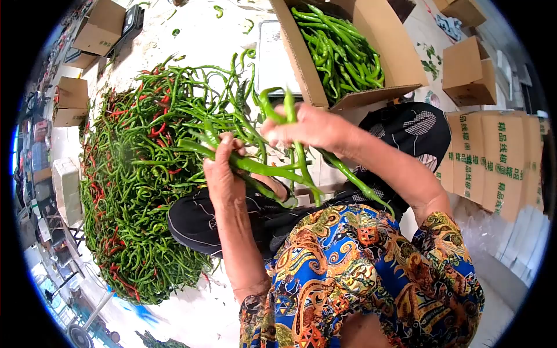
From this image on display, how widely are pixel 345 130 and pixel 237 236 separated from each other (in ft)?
0.814

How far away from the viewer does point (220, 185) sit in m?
0.267

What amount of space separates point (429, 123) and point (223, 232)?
435 mm

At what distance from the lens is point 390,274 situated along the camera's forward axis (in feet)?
0.604

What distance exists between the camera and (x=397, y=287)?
15.9 cm

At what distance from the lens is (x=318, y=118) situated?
23.0 cm

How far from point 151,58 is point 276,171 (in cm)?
89.7

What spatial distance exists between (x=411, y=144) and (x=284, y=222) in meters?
0.323

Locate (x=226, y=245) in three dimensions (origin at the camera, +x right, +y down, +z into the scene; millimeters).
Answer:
(-104, 126, 295)

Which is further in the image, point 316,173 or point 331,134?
point 316,173

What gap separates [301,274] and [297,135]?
21.4 cm

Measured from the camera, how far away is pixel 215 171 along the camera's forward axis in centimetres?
26.5

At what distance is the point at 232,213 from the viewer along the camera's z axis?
0.941 ft

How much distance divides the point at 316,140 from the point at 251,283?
29.9cm

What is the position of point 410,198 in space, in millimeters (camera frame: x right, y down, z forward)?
(219, 39, 251)

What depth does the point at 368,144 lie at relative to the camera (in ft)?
0.737

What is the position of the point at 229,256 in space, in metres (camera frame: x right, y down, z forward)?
(-0.103, 0.153, 0.301)

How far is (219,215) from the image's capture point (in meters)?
0.280

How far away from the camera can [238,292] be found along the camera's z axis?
303mm
